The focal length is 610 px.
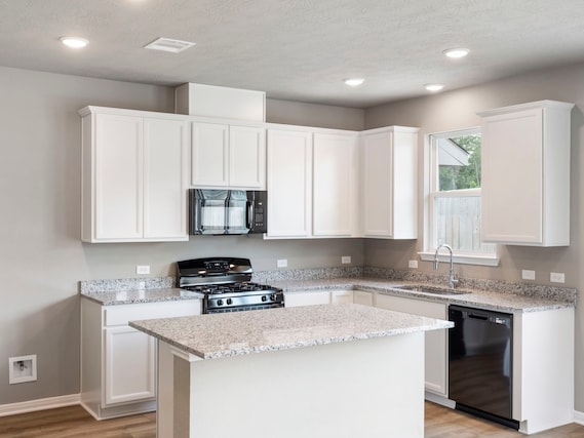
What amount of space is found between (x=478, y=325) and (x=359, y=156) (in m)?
2.23

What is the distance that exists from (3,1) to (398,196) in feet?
11.9

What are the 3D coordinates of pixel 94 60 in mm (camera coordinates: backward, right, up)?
(-4442, -1431, 1155)

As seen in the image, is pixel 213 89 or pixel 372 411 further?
pixel 213 89

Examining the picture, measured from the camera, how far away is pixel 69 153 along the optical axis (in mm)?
4937

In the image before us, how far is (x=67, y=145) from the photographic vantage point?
493cm

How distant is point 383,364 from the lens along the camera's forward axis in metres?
3.47

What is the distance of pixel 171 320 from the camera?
11.1 feet

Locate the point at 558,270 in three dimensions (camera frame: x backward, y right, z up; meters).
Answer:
(-4.55, 1.99, -0.38)

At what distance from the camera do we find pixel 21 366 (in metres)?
4.76

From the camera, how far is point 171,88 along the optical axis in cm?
536

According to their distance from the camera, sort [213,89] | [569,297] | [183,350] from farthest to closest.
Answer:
[213,89] → [569,297] → [183,350]

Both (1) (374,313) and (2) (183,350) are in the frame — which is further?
(1) (374,313)

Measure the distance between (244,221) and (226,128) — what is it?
0.81 metres

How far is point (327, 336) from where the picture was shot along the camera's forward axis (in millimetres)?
2989

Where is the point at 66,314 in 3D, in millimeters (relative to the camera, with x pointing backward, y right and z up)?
(-4917, -1814, -767)

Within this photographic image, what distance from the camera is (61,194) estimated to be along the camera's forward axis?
193 inches

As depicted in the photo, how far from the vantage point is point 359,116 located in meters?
6.47

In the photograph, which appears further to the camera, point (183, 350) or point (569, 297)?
point (569, 297)

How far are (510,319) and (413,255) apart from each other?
5.64 ft

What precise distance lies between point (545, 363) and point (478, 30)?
92.5 inches

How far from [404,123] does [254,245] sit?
1886mm

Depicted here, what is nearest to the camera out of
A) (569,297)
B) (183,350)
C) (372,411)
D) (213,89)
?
(183,350)
